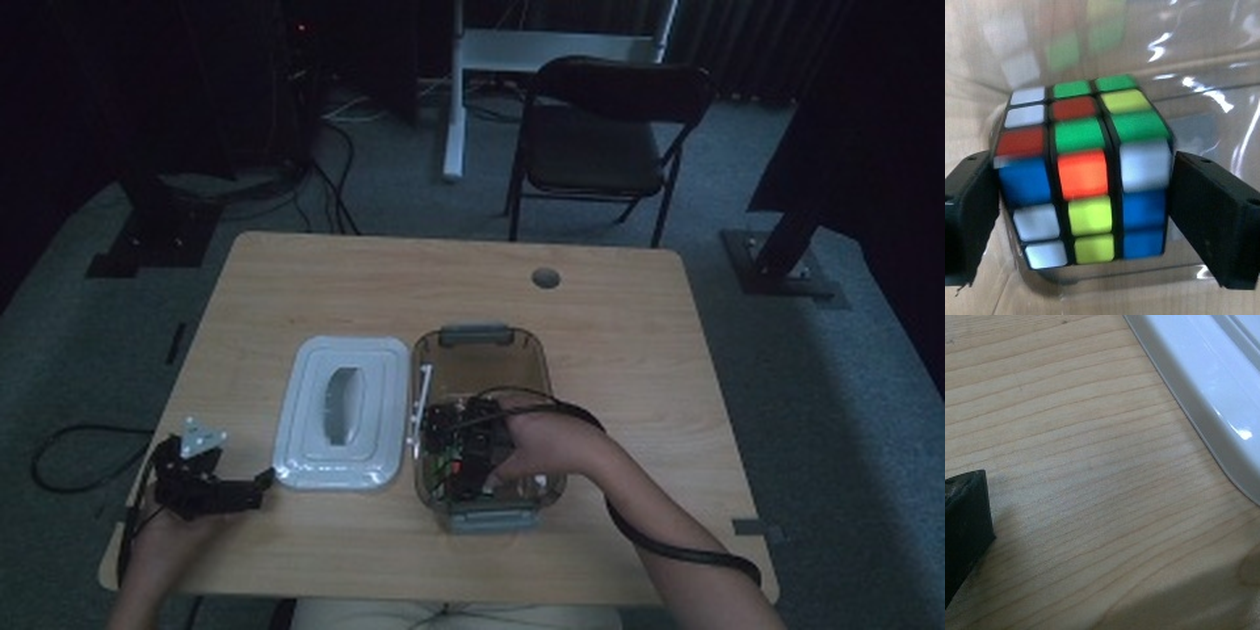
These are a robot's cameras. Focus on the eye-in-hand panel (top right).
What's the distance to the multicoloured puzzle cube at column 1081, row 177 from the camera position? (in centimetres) 8.8 cm
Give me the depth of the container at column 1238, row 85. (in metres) 0.168 m
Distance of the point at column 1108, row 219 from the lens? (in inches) 3.8 in
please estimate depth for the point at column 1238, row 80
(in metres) 0.167 m
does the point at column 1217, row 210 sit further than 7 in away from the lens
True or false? False
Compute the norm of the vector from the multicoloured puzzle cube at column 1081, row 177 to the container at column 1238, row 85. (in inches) 4.8 in
